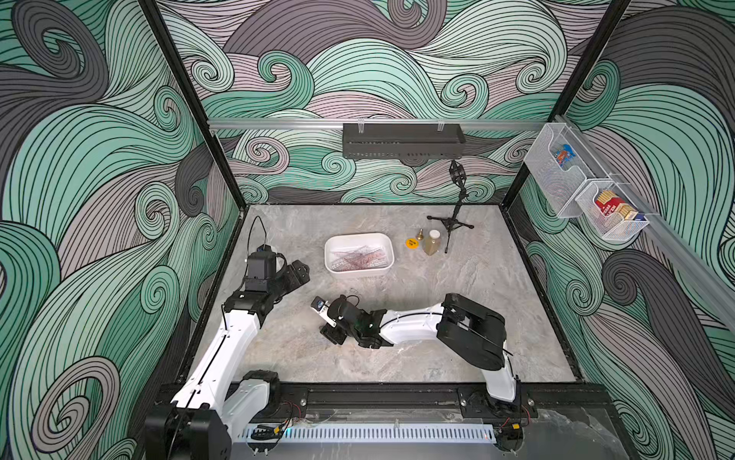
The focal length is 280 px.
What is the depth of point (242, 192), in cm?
122.5
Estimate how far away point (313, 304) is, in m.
0.760
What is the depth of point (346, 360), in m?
0.821
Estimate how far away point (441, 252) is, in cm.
107.4
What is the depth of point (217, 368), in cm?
44.7
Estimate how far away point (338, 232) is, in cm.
113.7
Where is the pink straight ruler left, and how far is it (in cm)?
(377, 258), 104.4 cm
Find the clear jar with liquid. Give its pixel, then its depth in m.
(432, 242), 1.005 m
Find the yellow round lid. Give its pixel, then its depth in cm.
(410, 243), 110.0 cm
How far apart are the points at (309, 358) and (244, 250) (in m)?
0.496
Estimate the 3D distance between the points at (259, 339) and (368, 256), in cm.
45.4
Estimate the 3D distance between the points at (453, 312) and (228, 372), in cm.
41.4
